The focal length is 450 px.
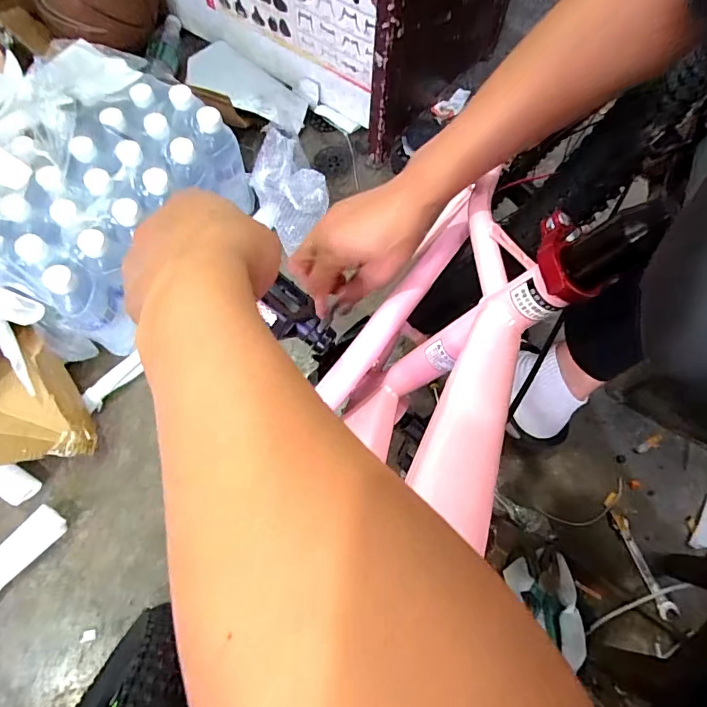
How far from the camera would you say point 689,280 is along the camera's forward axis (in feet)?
0.468

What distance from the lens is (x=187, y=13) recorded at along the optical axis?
95.1 cm

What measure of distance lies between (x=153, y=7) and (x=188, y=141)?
0.511 m

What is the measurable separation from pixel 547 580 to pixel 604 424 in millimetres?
260

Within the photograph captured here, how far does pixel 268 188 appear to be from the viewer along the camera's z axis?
0.768 meters

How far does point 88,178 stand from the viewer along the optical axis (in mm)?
605

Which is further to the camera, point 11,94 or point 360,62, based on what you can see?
point 360,62

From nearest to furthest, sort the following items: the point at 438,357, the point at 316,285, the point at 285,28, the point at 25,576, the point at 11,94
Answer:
the point at 438,357 < the point at 316,285 < the point at 11,94 < the point at 25,576 < the point at 285,28

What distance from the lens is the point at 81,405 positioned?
26.63 inches

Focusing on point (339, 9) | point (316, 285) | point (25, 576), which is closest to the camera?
point (316, 285)

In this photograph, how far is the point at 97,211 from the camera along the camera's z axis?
58.7 cm

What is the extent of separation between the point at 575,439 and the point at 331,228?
21.83 inches

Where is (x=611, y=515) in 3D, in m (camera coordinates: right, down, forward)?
(0.379, 0.238, 0.663)

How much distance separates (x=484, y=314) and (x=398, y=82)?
790 millimetres

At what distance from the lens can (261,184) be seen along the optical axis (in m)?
0.774

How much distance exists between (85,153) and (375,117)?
1.515 feet

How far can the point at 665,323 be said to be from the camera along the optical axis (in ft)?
0.471

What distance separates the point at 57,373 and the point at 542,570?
753 millimetres

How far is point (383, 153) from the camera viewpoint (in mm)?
865

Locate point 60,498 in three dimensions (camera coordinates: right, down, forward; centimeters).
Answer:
(-43.3, 21.5, 66.8)

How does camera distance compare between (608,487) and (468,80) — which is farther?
(468,80)

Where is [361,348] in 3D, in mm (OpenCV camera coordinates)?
(7, -4, 397)

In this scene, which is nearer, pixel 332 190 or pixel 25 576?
pixel 25 576
